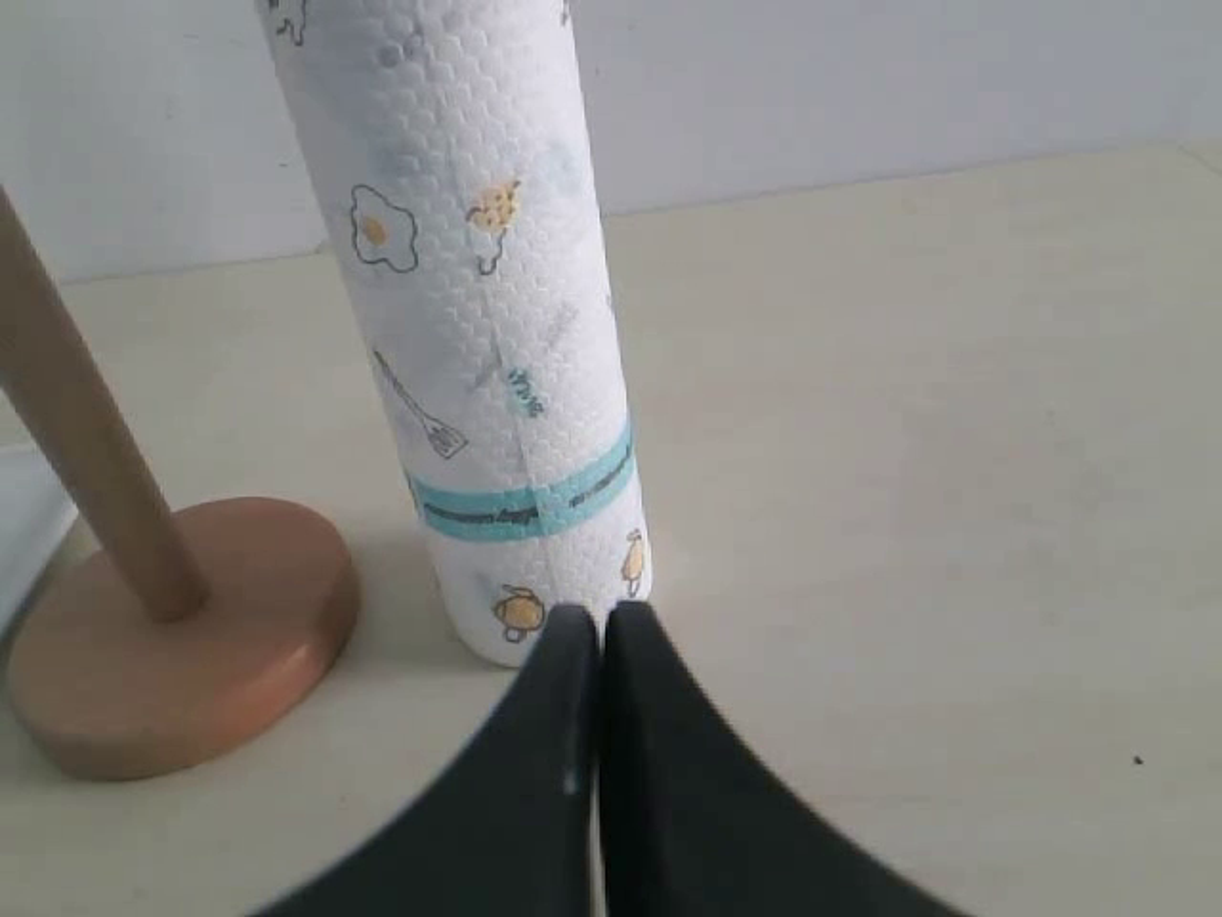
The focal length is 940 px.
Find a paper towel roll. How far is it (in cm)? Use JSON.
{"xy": [440, 115], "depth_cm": 23.6}
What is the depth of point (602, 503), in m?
0.320
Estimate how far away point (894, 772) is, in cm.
29.2
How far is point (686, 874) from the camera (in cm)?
6.4
